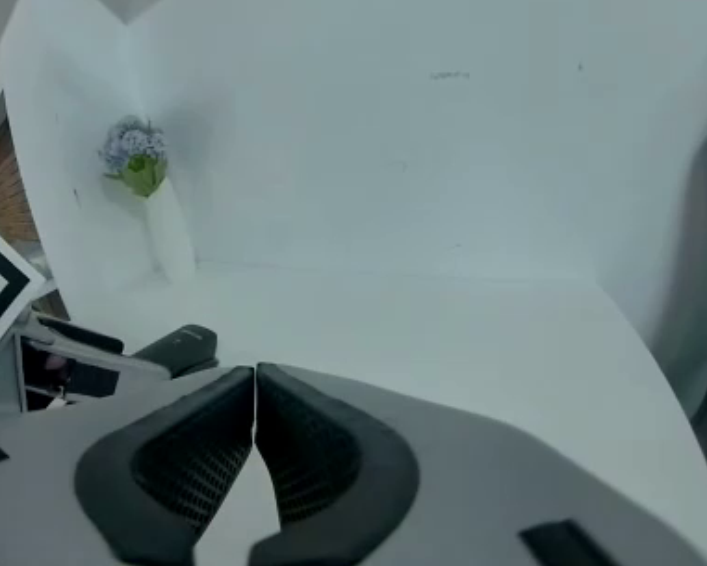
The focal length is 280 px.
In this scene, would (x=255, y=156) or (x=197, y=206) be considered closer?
(x=255, y=156)

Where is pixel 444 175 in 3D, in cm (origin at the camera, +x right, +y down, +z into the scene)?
(12.8, -13.9, 37.1)

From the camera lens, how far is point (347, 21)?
0.284 metres

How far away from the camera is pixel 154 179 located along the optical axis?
1.185 feet

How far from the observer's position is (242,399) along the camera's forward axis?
0.307ft

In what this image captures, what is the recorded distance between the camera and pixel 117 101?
340 mm

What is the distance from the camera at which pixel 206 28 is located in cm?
30.2

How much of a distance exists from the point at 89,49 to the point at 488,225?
2.493 feet

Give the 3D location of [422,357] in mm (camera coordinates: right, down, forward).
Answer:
(76, 81, 321)

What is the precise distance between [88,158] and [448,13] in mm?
620

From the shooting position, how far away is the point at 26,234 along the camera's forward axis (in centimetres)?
84.7

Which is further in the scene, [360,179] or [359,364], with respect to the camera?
[360,179]

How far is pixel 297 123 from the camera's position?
370 millimetres

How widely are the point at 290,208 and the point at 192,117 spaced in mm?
259

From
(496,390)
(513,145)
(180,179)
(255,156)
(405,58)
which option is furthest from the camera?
(180,179)

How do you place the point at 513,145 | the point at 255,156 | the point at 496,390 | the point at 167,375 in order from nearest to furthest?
the point at 167,375
the point at 496,390
the point at 513,145
the point at 255,156

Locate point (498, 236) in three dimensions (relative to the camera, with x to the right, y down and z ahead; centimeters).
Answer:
(20.4, -5.8, 39.5)

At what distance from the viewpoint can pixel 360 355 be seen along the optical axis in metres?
0.328

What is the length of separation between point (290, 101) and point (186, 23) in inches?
10.44

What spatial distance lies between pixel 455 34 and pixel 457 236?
0.266m

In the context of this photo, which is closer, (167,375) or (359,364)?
(167,375)

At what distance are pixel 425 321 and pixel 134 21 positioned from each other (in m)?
0.767

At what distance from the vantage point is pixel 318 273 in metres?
0.488
